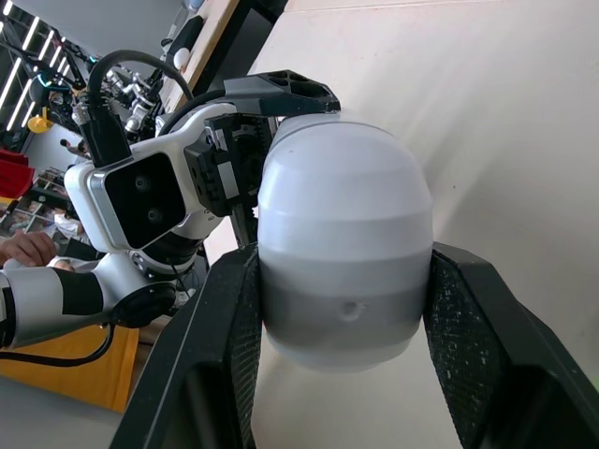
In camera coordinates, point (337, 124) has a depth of nine centimetres.
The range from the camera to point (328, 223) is eight centimetres.
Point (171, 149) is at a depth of nineteen centimetres.
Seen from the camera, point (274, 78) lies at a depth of fourteen centimetres.
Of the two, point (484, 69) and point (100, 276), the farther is point (100, 276).
